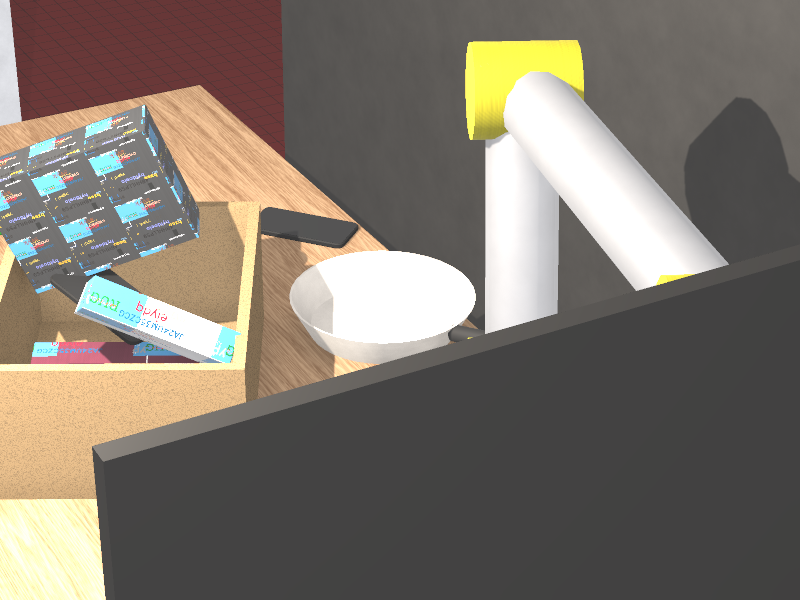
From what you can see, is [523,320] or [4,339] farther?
[4,339]

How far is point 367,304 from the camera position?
8.222ft

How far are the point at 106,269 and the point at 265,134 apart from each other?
271.9 cm

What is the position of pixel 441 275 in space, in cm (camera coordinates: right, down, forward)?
(5.5, -3.2, 251.9)

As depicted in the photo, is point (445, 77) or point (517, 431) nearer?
point (517, 431)

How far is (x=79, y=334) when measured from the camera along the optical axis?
2.436 meters

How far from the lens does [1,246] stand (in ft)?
8.681

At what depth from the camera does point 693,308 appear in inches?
55.93

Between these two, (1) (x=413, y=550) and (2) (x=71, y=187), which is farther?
(2) (x=71, y=187)

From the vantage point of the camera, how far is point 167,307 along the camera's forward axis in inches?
82.51

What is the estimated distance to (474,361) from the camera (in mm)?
1335

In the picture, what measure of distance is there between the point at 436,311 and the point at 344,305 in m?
0.122

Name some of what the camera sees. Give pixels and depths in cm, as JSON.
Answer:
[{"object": "phone", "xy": [306, 227], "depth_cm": 268.4}, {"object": "box", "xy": [156, 322], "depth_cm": 209.1}]

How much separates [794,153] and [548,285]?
0.308 meters

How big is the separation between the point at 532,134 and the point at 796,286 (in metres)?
0.476

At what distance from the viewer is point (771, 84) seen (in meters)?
2.060

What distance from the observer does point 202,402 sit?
6.797ft

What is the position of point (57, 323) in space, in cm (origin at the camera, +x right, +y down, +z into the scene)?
(-44.3, 3.0, 246.0)
